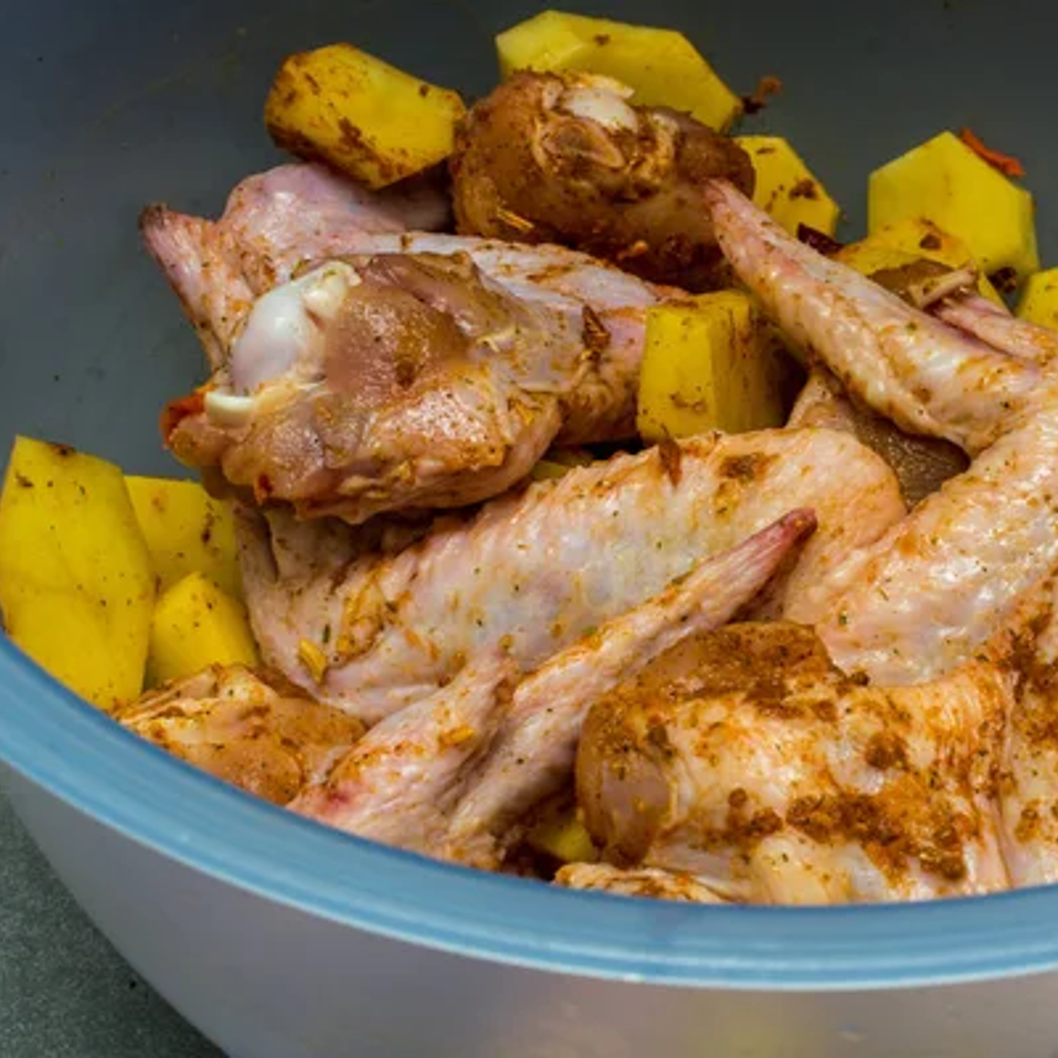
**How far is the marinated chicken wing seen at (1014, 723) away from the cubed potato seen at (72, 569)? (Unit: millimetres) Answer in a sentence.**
Measured in 3D, the distance from the marinated chicken wing seen at (1014, 723) to the cubed potato seen at (72, 569) is 208 millimetres.

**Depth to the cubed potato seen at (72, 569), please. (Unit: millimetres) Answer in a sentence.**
The cubed potato seen at (72, 569) appears at a camera distance of 595 millimetres.

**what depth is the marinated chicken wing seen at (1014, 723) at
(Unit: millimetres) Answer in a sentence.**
The image puts the marinated chicken wing seen at (1014, 723) at a depth of 520 millimetres.

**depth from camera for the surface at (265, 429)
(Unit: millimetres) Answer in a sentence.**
Measured from the camera, the surface at (265, 429) is 570 millimetres away.

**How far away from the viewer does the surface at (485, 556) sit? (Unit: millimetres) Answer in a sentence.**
From the viewpoint of this photo, the surface at (485, 556) is 582 millimetres away.

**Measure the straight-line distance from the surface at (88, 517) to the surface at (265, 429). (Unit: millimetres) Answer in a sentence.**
distance from the surface at (88, 517) to the surface at (265, 429) is roughly 59 millimetres

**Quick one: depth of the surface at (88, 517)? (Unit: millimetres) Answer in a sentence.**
The camera is separated from the surface at (88, 517) by 605 millimetres.

